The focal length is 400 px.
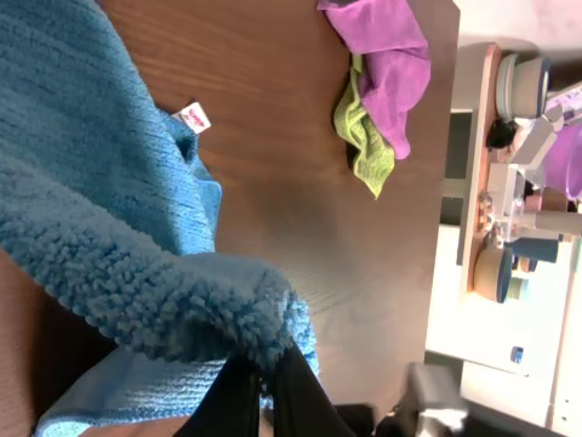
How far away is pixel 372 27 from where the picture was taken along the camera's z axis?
44.1 centimetres

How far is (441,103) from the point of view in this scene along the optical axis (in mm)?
804

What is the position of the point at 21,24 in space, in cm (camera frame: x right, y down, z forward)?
(-14.0, -10.0, 19.2)

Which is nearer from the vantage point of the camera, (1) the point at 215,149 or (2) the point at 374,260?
(1) the point at 215,149

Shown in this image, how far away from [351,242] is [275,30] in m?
0.293

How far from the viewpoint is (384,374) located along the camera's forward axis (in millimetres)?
738

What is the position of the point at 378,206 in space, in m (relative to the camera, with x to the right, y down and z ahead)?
(0.133, -0.018, 0.614)

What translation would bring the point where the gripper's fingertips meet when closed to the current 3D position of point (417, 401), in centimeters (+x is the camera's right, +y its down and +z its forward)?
(7.9, 6.8, 13.0)

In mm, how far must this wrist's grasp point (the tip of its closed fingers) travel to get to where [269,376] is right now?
15

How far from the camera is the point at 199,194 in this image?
0.301 m

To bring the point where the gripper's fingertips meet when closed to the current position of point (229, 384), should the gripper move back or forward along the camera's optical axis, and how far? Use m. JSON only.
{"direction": "back", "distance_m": 0.026}

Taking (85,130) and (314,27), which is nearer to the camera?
(85,130)

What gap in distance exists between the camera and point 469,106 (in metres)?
1.137

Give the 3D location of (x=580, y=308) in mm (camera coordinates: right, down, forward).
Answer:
(2113, 663, 3017)

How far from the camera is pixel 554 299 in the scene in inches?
121.06

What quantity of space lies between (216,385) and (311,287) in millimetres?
417

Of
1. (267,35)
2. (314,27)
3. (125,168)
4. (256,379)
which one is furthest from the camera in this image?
(314,27)

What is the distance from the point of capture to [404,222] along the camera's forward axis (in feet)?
2.341

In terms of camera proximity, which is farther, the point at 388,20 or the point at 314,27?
the point at 388,20

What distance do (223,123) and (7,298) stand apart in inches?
7.93

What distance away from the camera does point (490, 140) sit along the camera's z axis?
1174mm

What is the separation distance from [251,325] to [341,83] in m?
0.440

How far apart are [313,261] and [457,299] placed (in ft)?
2.792

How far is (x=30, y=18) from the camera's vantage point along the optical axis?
0.638ft

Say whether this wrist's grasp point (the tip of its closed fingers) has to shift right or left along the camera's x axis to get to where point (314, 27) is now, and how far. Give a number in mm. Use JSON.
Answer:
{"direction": "right", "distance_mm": 32}

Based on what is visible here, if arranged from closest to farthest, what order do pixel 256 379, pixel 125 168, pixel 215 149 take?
pixel 256 379, pixel 125 168, pixel 215 149

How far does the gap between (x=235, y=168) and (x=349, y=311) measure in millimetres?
323
